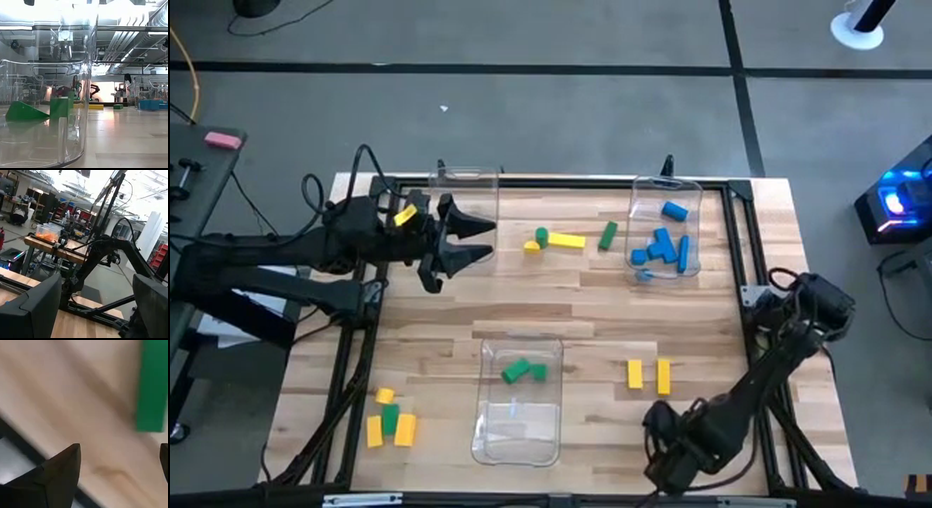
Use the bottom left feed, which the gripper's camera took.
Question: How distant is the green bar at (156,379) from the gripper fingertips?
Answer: 62 mm

